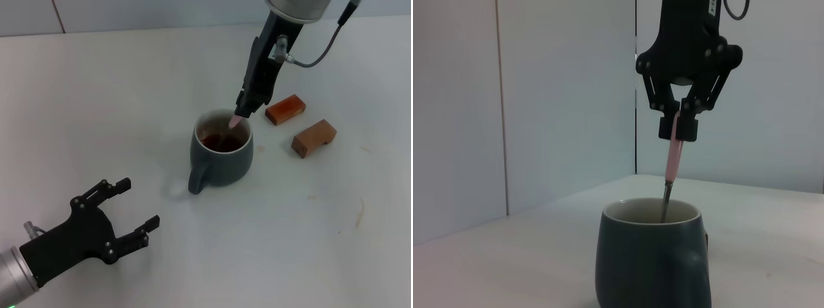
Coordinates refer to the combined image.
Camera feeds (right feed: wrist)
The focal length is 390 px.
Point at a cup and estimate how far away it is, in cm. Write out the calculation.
Position in the image: (650, 263)
Edges: (597, 245), (706, 245)
Size in pixels = 706 - 597 = 109 px
Real size ~ 8.2 cm
Distance from the camera = focal length * real size / size in pixels = 390 * 8.2 / 109 = 29.3 cm
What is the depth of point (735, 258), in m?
0.448
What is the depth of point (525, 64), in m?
0.630
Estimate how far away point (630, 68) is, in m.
0.913
